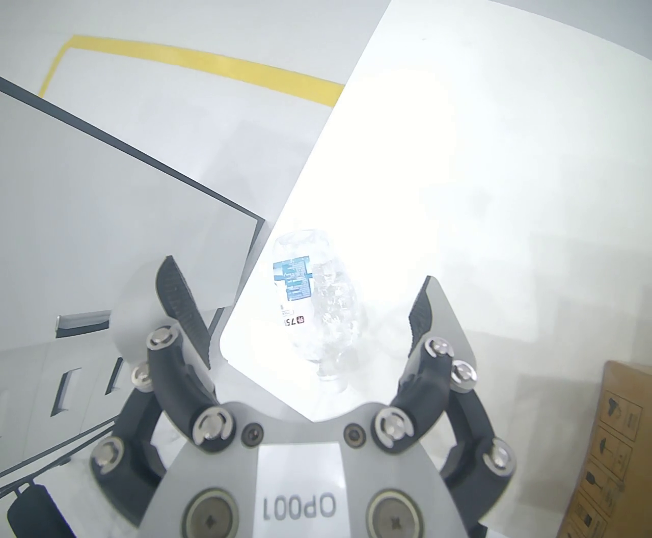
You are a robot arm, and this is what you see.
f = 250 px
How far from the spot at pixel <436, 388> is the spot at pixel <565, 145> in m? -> 0.348 m.
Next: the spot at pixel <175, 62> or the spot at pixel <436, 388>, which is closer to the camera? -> The spot at pixel <436, 388>.
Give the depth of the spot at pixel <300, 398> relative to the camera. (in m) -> 0.306 m.
